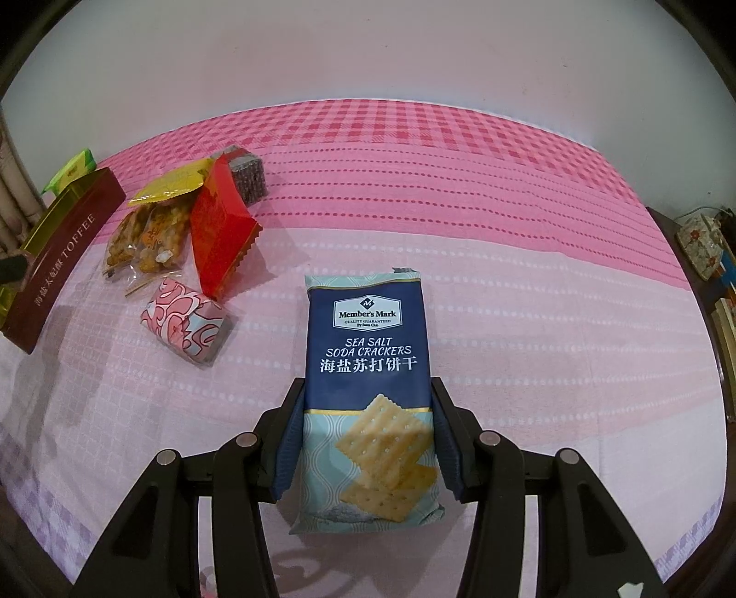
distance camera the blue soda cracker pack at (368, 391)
4.1 in.
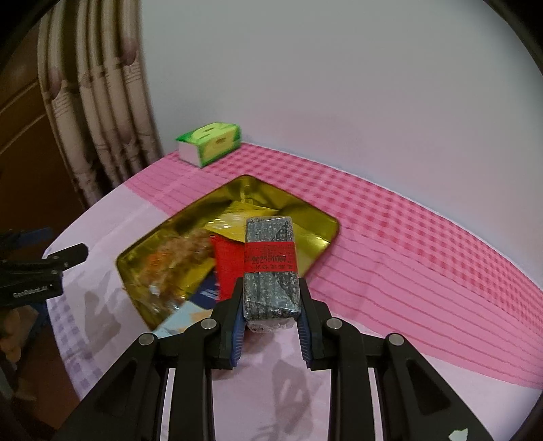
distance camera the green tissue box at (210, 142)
16.5 in.
